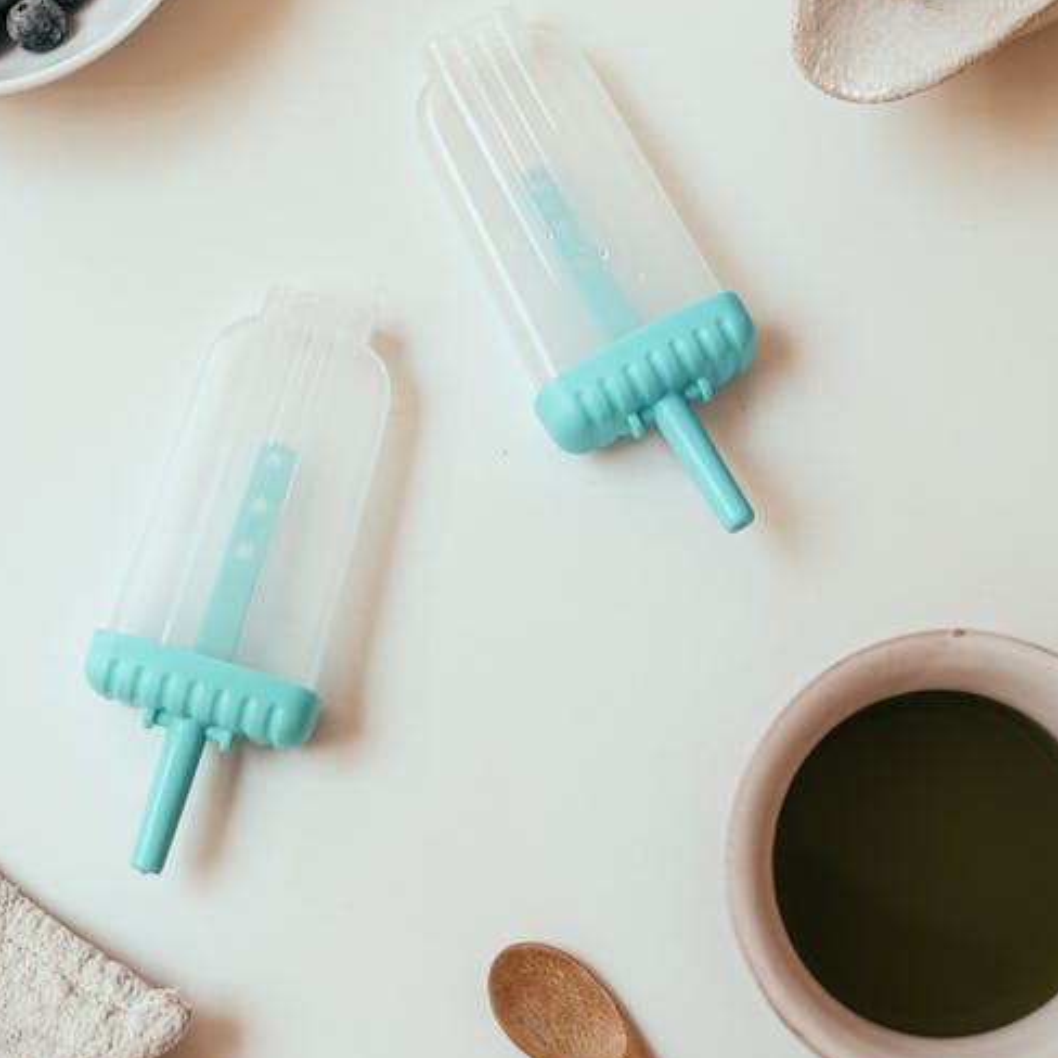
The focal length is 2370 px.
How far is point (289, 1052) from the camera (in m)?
0.547
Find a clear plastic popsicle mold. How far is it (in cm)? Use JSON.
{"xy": [248, 545], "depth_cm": 54.7}
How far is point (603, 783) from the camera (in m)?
0.548
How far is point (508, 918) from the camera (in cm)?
54.7
